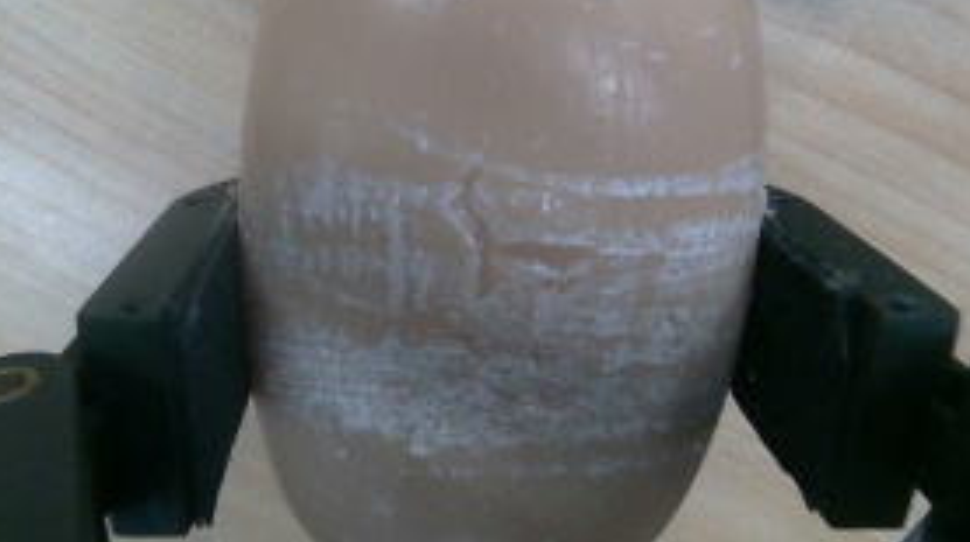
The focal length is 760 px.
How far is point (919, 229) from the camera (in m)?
0.15
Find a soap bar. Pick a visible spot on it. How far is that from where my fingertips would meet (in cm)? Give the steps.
Where the fingertips would meet: pixel (500, 253), depth ≈ 11.2 cm
Soap bar: pixel (506, 138), depth ≈ 6.7 cm
Ahead = object depth − fingertip depth = 6.7 − 11.2 = -4.5 cm
Right of the fingertips ≈ -0.3 cm
Down from the fingertips ≈ -1.3 cm
Total distance = √(ahead² + right² + down²) = √((-4.5)² + (-0.3)² + (-1.3)²) = 4.7 cm
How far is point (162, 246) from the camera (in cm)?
7.8
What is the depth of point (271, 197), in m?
0.08
